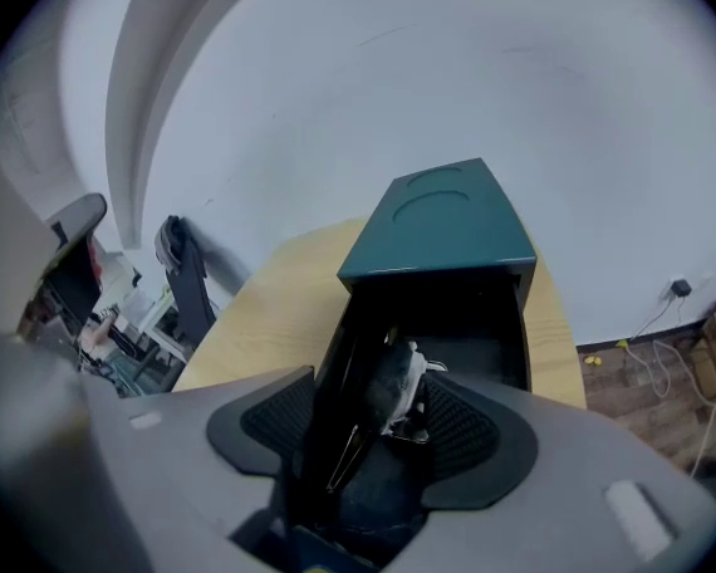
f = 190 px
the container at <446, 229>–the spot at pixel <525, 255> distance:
67 mm.
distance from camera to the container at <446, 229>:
145 mm.
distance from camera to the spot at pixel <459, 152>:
264 mm.
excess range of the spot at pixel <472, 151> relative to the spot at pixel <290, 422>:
183 mm.
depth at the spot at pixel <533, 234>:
300 mm.
